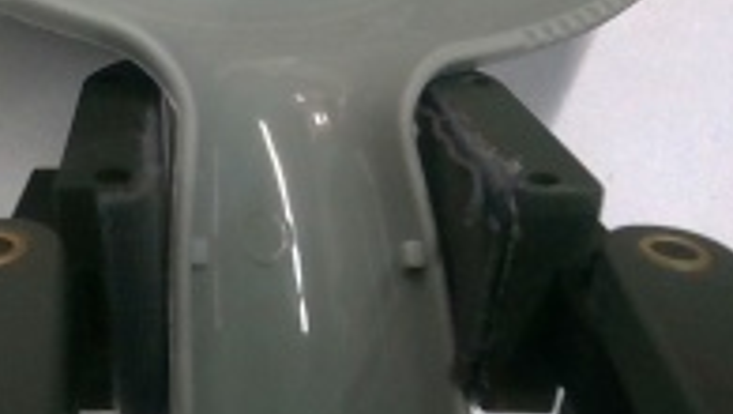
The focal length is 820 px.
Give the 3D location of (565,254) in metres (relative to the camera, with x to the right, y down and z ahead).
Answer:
(0.019, 0.005, 0.085)

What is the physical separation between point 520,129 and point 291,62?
3.2 cm

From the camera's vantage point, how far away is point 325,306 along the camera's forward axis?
0.299 ft

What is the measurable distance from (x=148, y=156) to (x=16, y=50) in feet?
0.162

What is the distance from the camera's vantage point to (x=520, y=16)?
0.121 metres

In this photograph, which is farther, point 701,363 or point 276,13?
point 276,13

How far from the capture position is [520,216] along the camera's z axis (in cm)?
8.3

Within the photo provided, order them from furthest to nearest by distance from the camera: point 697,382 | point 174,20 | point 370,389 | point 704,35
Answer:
point 704,35 > point 174,20 > point 370,389 > point 697,382

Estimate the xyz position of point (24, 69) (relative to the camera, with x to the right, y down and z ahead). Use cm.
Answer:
(-5.3, -2.1, 12.1)

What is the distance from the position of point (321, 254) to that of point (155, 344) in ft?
0.071

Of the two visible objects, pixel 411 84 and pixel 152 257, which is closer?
pixel 152 257

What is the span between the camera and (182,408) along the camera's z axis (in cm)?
8.3

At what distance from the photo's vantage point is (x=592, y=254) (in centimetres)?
8.6

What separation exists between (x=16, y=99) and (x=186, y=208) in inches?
1.84

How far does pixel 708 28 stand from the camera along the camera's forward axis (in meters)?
0.182

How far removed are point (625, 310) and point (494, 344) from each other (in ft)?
0.052

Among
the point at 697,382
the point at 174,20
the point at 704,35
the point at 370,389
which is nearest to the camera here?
the point at 697,382

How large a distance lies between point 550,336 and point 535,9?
0.054 meters

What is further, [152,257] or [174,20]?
[174,20]

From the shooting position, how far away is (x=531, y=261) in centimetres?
8.5

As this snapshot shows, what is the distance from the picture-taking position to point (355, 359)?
0.089m

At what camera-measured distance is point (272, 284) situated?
0.091 metres

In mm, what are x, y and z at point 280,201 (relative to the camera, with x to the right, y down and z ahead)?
(-10, -1, 95)
